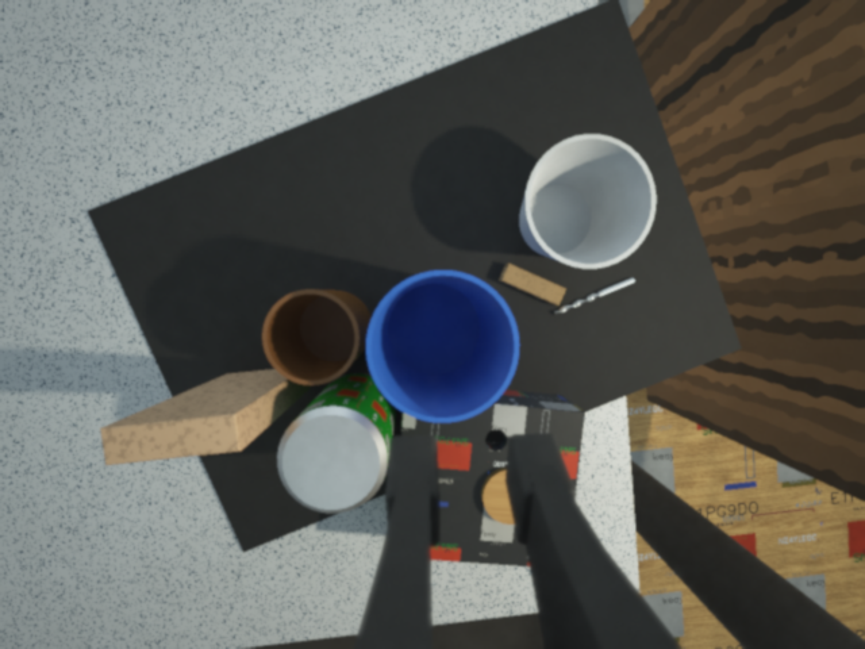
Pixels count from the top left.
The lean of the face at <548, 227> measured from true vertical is 90 degrees.
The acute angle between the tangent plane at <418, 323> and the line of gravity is 90 degrees.
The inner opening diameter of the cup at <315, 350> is 5.6 centimetres.
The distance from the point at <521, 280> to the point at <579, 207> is 8.0 centimetres.
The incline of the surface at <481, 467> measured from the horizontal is 0 degrees.
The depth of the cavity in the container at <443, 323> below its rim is 13.0 centimetres.
